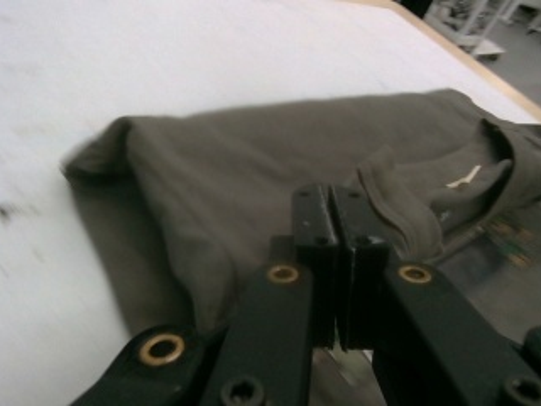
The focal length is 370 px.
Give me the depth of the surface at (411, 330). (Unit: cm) 6.0
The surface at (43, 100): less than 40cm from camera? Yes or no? Yes.
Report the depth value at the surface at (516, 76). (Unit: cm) 279.3
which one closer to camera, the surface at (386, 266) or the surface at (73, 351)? surface at (386, 266)
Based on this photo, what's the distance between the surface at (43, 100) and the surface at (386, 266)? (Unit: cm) 19.8
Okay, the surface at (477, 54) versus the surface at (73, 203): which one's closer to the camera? surface at (73, 203)
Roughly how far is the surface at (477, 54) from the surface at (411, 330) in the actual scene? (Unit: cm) 313.4
